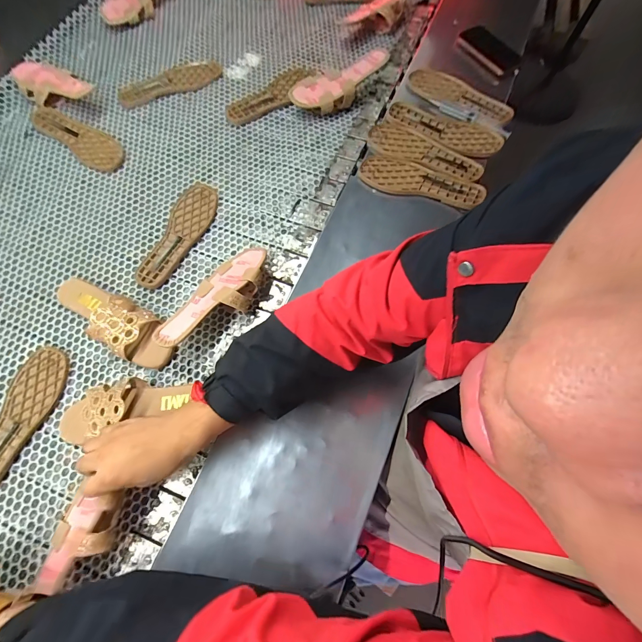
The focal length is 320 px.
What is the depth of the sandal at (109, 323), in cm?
54.6
